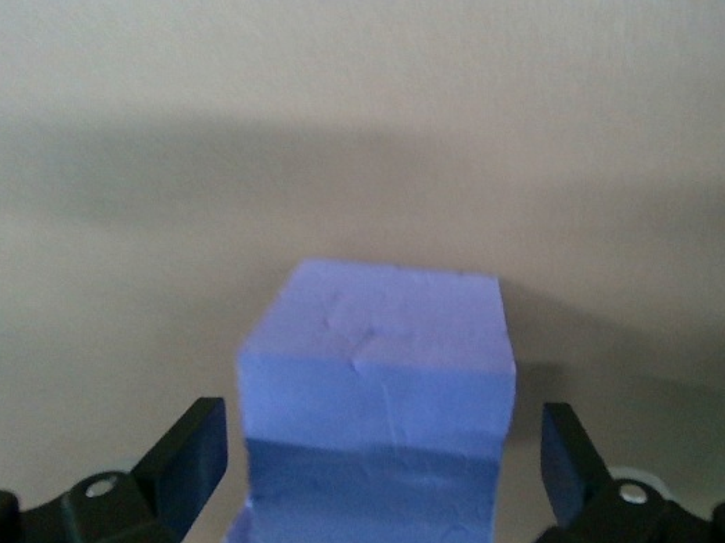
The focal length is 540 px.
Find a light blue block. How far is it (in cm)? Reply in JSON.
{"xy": [379, 373], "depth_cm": 12.0}
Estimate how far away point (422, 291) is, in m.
0.154
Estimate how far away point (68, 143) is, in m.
0.165
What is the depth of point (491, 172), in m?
0.158
